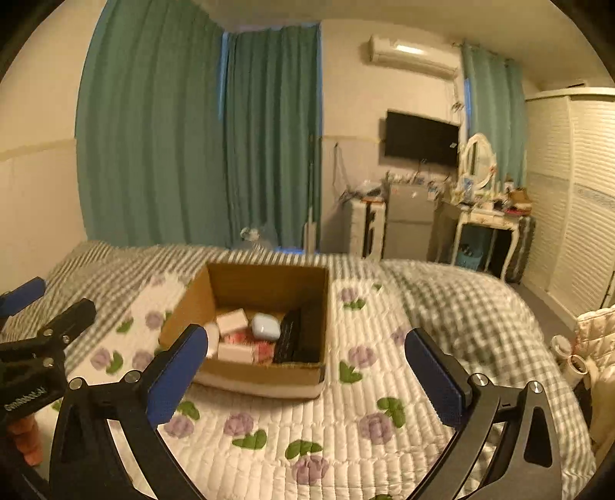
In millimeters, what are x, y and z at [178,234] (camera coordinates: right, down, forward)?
(-872, -160, 1430)

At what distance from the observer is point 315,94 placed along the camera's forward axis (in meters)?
1.776

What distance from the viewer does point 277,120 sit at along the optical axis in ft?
6.309

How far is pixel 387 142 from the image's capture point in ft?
5.923

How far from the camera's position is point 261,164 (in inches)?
82.78

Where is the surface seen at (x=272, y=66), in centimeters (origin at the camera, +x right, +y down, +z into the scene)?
(-33.1, -184.3, 170.7)

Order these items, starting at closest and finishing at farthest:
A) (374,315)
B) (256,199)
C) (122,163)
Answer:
(374,315)
(122,163)
(256,199)

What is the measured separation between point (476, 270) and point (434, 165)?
3.633ft

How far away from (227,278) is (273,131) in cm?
198.6

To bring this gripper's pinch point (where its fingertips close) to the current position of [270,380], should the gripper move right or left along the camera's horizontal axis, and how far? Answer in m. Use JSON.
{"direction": "left", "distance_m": 0.045}

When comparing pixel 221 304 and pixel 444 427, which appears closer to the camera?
pixel 444 427

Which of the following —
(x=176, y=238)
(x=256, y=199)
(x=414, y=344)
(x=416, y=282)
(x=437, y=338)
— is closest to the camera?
(x=414, y=344)

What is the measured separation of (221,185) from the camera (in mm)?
2074

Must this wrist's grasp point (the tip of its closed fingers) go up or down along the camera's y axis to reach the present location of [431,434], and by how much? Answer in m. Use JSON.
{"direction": "down", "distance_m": 0.162}

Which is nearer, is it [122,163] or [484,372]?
[484,372]

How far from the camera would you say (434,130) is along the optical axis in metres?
1.675

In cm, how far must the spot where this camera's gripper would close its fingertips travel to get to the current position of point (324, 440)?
22.3

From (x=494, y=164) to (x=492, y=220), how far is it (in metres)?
0.656

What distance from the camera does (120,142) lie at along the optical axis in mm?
819

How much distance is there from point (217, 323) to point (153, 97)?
4.630 ft

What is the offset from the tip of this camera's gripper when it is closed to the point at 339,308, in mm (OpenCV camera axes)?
(62, 59, 317)

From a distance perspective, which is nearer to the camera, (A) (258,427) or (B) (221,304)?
(A) (258,427)

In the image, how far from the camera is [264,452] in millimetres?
220

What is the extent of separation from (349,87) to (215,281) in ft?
6.941

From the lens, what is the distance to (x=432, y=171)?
6.103 ft

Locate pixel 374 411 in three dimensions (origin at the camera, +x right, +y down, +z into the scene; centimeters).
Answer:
(8.6, 19.7, 25.1)

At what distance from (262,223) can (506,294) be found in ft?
7.096
